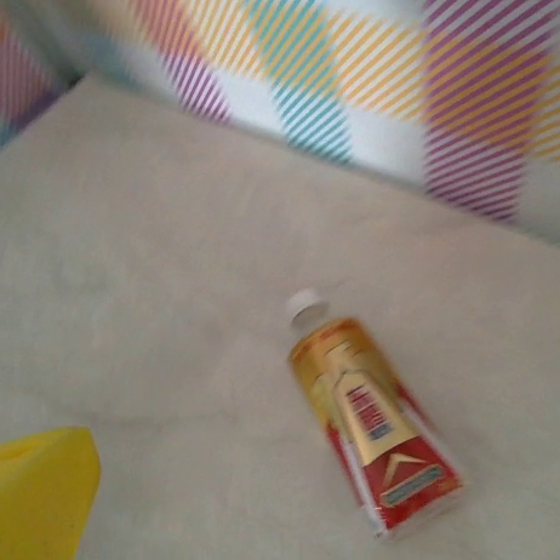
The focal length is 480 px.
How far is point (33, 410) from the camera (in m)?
0.42
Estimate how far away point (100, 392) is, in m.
0.42
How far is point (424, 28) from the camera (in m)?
0.33
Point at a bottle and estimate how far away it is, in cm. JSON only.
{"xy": [403, 474], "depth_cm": 27.6}
